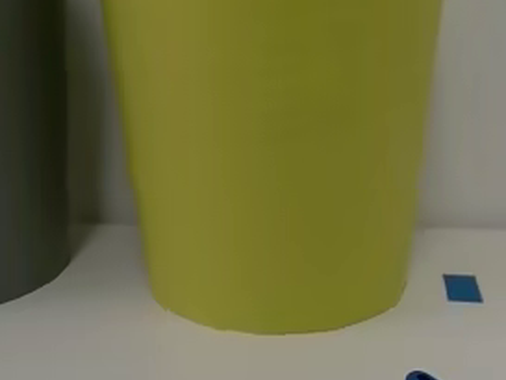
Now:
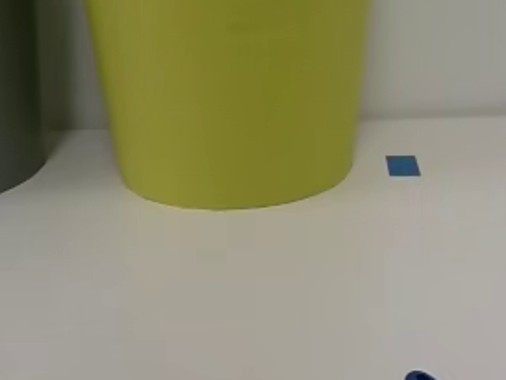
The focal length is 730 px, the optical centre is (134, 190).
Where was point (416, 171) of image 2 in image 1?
[476, 295]
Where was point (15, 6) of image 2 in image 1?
[45, 100]
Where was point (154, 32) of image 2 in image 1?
[190, 137]
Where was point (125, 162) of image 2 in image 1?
[153, 270]
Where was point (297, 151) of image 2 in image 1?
[343, 271]
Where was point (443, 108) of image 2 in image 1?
[502, 220]
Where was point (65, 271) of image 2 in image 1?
out of view
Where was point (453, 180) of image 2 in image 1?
out of view
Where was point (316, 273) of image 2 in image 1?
out of view
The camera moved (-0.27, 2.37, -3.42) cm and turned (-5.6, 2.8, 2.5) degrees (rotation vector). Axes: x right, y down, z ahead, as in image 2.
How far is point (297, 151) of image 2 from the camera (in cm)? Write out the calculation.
Same point in image 1: (343, 271)
Lens distortion: small
With the camera's turn undone = (343, 271) rotated by (5.6, -2.8, -2.5) degrees = (306, 191)
Disparity in y = 191 - 151 = 40 px
Pixels from centre = 191 - 190 = 1 px
Depth = (focal length · move down - pixels from centre · move ahead) / disparity = (730 · 2.37 - 1 · (-3.42)) / 40 = (1730.1 - (-3.42)) / 40 = 1733.52 / 40 = 43.3 cm
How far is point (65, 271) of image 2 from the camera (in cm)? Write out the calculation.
Same point in image 1: out of view, so can't triangulate
Depth by eye ≈ 38.3 cm
